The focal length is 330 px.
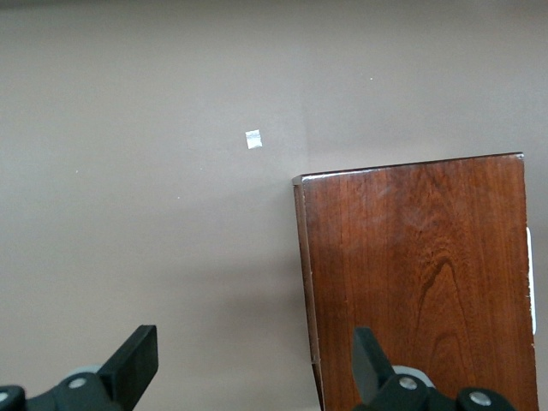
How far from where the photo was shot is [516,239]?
0.384 meters

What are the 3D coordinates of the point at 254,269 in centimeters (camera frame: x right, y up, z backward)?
(-3.9, -10.7, -59.2)

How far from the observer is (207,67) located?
56.8 centimetres

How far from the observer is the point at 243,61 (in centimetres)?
56.9

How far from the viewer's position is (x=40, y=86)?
567 millimetres

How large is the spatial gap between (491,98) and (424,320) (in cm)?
43.1

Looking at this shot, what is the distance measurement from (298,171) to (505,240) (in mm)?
320

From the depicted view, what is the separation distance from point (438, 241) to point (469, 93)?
0.344 meters

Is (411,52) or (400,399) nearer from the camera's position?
(400,399)

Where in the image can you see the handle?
(532, 282)

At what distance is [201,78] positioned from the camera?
0.569 metres

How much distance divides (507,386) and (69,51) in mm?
813

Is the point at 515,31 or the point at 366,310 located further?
the point at 515,31

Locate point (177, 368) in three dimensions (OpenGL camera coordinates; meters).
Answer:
(-0.180, -0.290, -0.601)

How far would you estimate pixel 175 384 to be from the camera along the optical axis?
0.602 metres

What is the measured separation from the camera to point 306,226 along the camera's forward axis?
0.379m

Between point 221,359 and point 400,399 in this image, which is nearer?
point 400,399

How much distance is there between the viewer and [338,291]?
15.10 inches
